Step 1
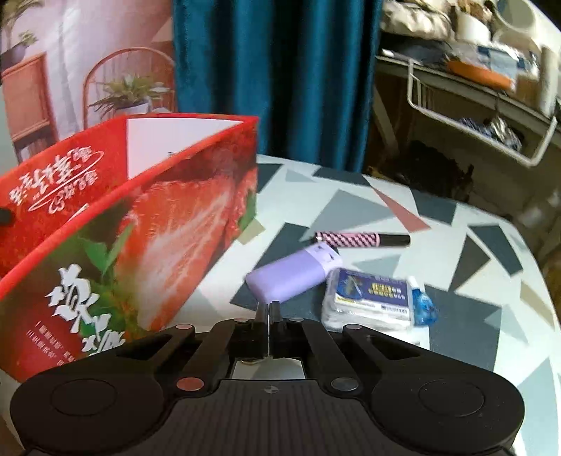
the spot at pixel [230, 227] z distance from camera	27.9 centimetres.
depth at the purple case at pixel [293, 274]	23.4 centimetres.
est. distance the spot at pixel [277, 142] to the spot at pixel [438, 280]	44.6 centimetres.
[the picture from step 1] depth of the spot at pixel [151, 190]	15.0 centimetres.
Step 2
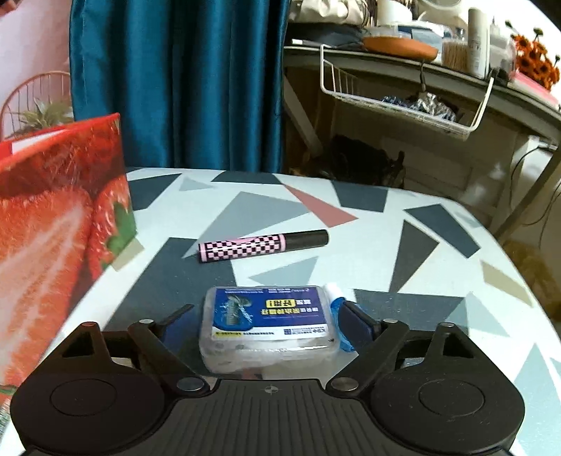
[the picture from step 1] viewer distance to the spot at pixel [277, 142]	57.8 centimetres.
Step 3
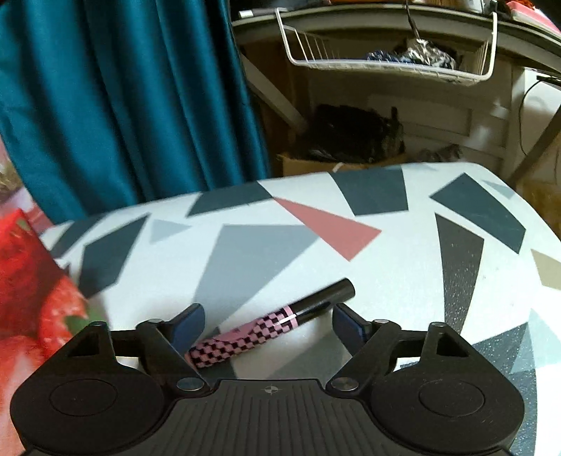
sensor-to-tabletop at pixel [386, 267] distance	20.2 centimetres.
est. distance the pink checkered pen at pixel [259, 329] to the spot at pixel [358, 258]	10.5 centimetres.
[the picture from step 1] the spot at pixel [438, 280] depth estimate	26.5 centimetres.
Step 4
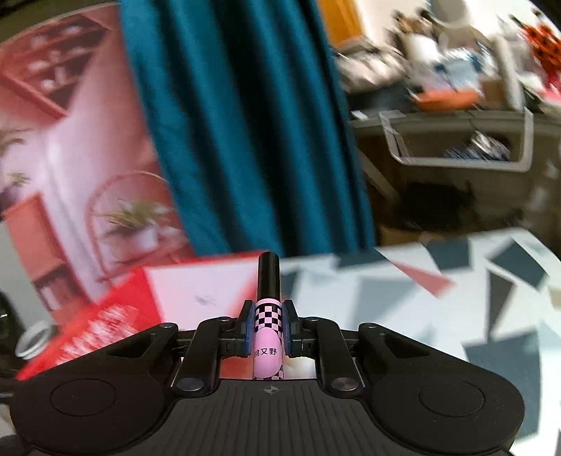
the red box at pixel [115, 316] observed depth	30.6 centimetres.
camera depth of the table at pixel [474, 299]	29.2 centimetres.
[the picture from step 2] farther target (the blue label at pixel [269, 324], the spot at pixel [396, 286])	The spot at pixel [396, 286].
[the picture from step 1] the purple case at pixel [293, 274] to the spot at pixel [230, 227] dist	8.9 centimetres.
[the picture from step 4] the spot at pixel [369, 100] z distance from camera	65.2 centimetres.
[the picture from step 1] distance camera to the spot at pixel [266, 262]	27.7 centimetres.
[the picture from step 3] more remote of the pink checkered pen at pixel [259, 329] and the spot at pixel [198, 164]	The spot at pixel [198, 164].
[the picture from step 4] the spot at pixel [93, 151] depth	82.4 centimetres.
